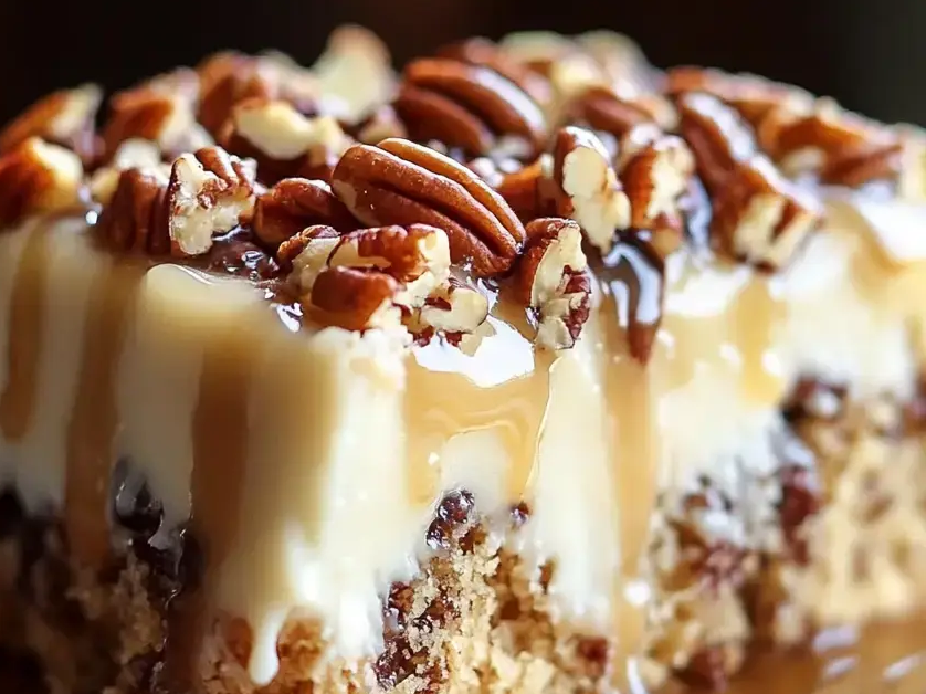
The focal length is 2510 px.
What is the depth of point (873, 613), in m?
0.413
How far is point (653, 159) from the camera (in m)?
0.366
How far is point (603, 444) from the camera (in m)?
0.362
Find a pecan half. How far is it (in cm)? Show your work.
Position in the image: (431, 201)
Opposite edges: (342, 158), (522, 244)
Size in the image = √((522 − 342)² + (244 − 158)²) = 199 px
True size ≈ 2.7 cm
Depth = focal length × true size / size in the image = 2510 × 2.7 / 199 = 34.1 cm
